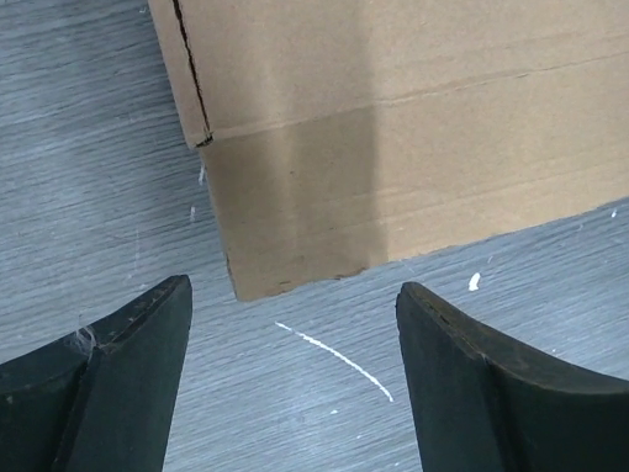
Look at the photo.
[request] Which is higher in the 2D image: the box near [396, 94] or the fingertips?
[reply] the box near [396, 94]
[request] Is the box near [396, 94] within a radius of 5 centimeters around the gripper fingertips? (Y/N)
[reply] N
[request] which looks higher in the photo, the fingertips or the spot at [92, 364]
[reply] the fingertips
